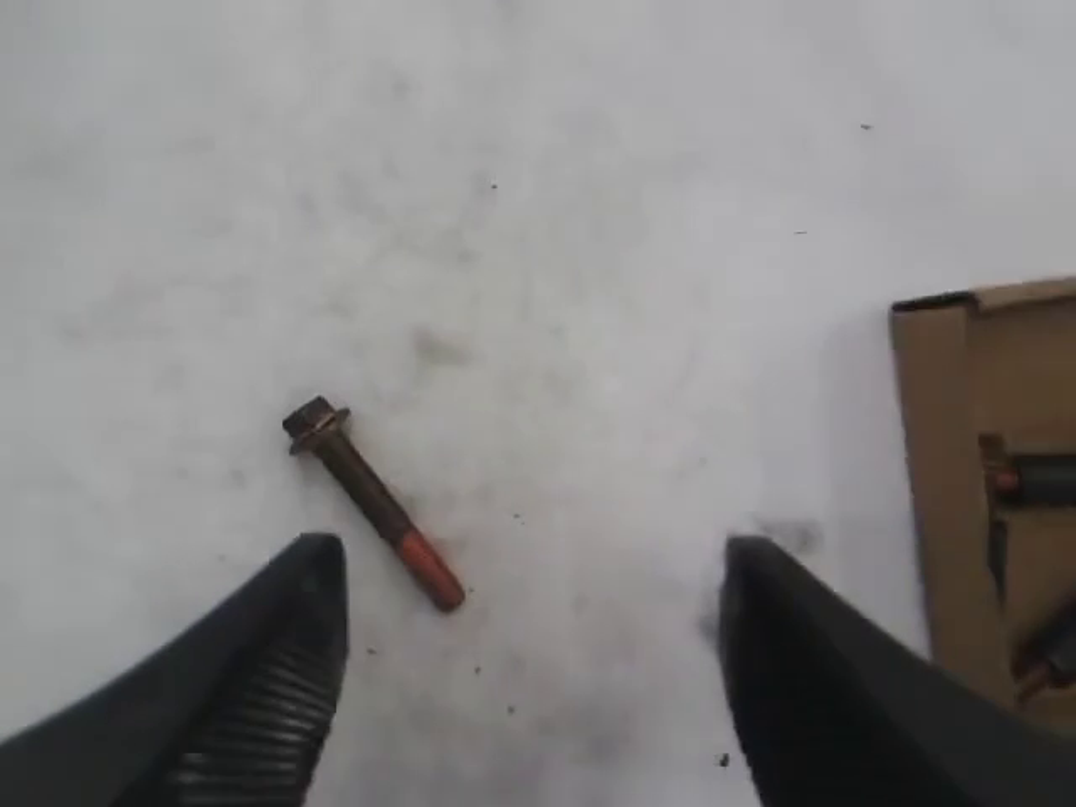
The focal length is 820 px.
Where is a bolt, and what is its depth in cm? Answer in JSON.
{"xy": [374, 500], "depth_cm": 24.2}
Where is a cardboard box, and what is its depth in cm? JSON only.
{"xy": [992, 488], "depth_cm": 28.3}
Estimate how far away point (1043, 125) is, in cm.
30.4
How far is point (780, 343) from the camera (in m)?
0.28
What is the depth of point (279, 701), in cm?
9.2
